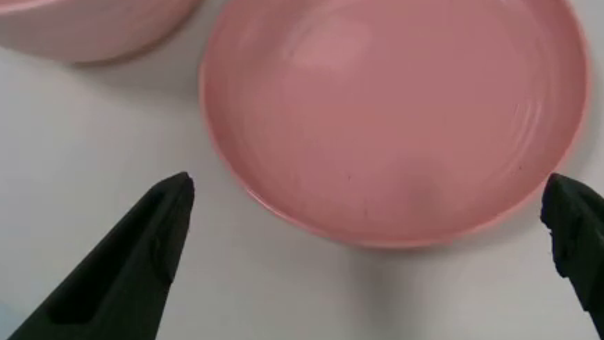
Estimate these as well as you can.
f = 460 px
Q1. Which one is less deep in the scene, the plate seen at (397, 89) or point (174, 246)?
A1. point (174, 246)

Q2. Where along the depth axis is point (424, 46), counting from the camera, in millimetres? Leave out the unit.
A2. 216

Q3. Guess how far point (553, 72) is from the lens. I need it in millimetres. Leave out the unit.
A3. 184

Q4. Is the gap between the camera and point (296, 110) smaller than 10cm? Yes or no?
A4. no

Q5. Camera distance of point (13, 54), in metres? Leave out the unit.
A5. 0.260

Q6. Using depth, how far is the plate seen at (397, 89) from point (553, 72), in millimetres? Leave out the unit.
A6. 68

